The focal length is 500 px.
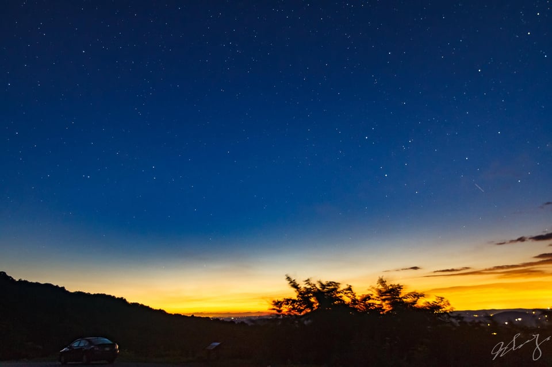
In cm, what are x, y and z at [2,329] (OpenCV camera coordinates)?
(-3429, 1828, 6291)

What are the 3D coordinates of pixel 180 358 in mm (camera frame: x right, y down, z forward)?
(-5505, 10113, 29078)

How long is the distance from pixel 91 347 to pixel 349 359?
14.7 m

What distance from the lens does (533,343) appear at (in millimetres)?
21109

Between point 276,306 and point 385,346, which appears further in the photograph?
point 276,306

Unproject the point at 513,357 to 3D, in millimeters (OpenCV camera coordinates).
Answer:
(9475, 6960, 20078)

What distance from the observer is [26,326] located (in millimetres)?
75062

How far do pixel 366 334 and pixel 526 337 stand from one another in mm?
6784

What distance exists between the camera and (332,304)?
26.5 metres

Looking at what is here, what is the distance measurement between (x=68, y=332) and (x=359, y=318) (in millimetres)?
66328

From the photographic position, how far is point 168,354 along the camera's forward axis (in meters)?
33.5

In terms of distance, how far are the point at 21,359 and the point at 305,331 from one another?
79.5 feet

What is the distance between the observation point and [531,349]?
67.7 feet

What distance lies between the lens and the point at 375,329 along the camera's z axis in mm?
23469

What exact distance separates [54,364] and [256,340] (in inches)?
473

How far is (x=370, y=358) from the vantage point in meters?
20.1

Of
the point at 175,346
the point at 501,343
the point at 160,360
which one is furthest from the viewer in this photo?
the point at 175,346

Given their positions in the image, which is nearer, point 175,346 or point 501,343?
point 501,343

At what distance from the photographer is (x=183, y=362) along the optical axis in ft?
85.9

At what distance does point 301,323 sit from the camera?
25.8 m

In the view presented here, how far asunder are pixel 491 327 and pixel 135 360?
19822 millimetres

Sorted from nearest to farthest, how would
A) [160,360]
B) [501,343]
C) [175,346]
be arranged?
[501,343], [160,360], [175,346]

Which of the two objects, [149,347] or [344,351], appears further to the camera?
[149,347]
